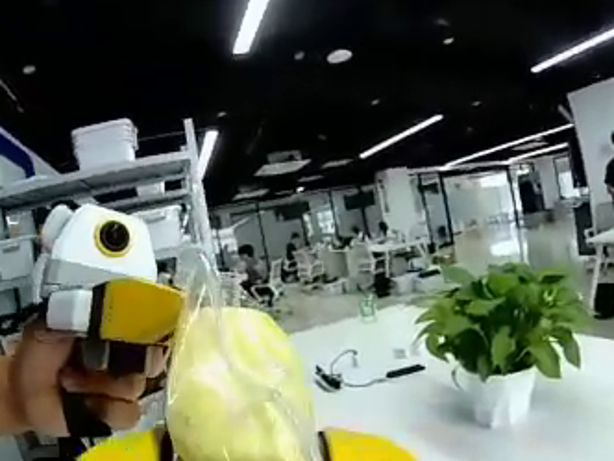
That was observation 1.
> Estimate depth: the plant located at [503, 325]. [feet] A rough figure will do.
2 ft
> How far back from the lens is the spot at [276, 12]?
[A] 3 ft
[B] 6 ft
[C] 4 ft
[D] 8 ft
[D] 8 ft
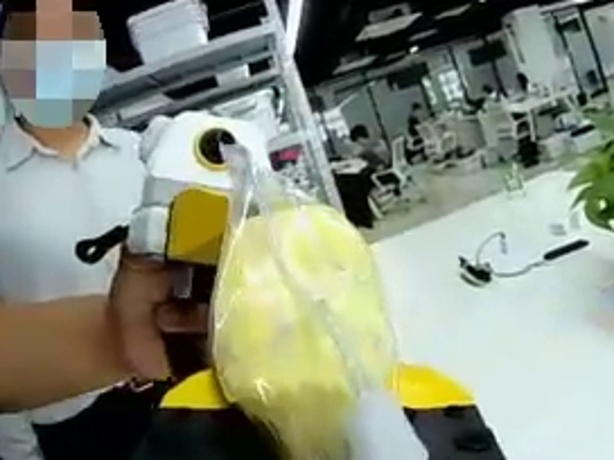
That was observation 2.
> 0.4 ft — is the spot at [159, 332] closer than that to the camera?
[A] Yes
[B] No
[B] No
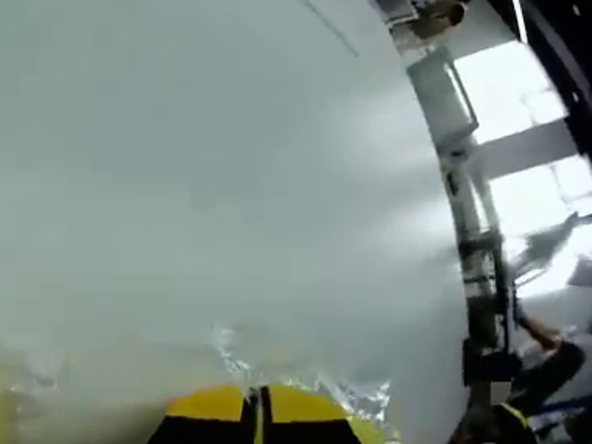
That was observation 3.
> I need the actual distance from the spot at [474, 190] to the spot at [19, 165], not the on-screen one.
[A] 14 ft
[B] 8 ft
[B] 8 ft
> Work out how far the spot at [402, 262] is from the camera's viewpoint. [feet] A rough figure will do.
1 ft
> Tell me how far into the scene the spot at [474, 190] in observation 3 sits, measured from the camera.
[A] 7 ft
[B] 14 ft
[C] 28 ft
[A] 7 ft
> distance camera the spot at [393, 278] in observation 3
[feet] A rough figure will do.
1 ft
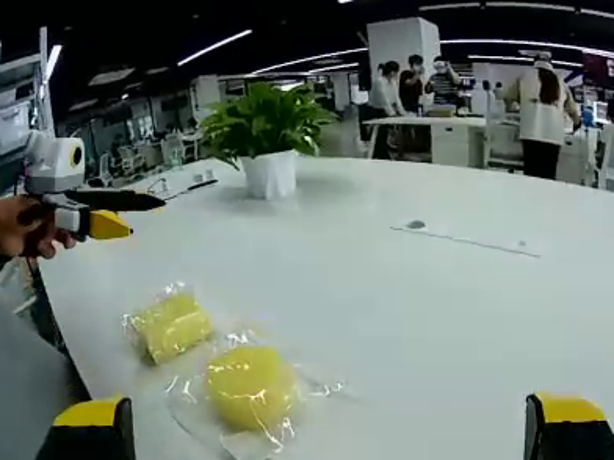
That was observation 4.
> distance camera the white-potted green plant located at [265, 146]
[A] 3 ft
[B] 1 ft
[A] 3 ft
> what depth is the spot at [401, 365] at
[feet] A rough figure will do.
1 ft
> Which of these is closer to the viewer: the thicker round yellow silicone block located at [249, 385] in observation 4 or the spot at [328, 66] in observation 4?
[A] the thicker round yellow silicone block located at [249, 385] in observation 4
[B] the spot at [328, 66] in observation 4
[A] the thicker round yellow silicone block located at [249, 385] in observation 4
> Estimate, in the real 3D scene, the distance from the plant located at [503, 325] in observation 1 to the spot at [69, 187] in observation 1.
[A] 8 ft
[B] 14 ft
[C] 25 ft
[A] 8 ft
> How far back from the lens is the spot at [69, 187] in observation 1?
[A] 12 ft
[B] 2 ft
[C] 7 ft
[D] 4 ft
[C] 7 ft
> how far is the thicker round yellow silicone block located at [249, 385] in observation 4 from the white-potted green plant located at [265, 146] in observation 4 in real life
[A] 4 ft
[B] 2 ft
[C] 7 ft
[B] 2 ft
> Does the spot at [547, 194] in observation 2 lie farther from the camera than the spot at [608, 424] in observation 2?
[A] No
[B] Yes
[B] Yes
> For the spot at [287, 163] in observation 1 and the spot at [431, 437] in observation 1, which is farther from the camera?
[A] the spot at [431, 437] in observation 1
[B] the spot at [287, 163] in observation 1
[B] the spot at [287, 163] in observation 1
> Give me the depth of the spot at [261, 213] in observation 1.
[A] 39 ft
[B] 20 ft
[B] 20 ft
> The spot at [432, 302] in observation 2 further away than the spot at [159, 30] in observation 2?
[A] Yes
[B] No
[B] No
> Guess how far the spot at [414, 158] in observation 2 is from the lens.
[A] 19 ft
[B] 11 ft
[A] 19 ft
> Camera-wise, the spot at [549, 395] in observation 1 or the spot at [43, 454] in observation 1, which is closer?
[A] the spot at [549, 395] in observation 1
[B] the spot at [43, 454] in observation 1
[A] the spot at [549, 395] in observation 1
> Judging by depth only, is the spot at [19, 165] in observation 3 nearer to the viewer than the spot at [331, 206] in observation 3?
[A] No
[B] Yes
[B] Yes
